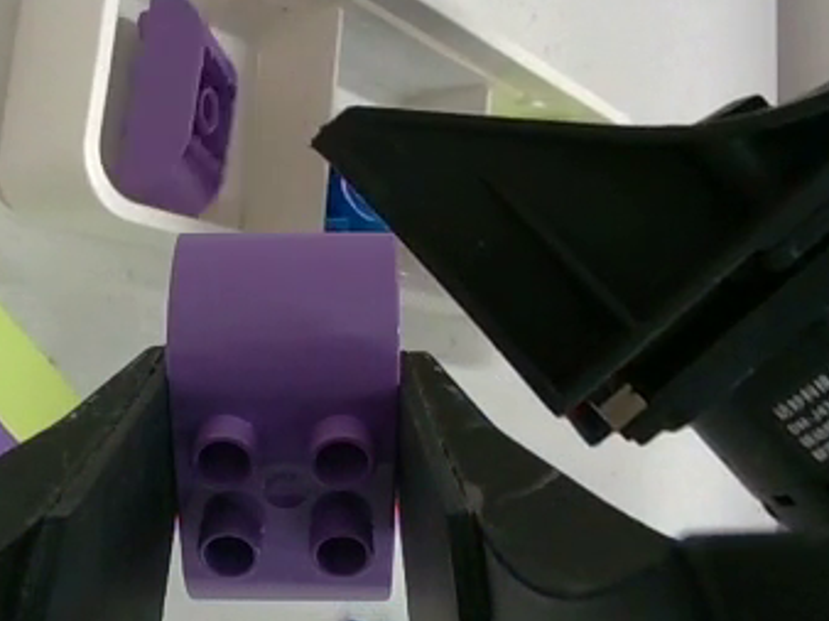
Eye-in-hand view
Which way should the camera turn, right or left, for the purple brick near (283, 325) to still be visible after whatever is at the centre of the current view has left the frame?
left
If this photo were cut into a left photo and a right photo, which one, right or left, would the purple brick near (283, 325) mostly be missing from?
right
